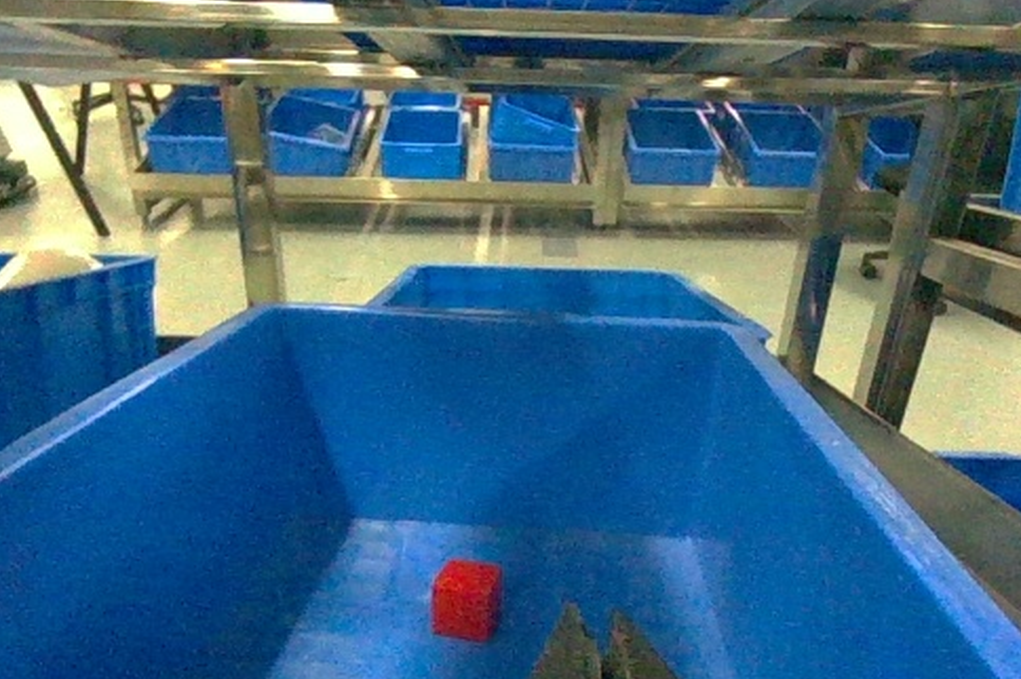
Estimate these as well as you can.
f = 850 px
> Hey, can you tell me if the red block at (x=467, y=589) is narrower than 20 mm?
No
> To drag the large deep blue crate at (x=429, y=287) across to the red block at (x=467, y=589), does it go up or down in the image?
down
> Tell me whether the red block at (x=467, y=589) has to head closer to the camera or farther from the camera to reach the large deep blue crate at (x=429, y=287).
farther
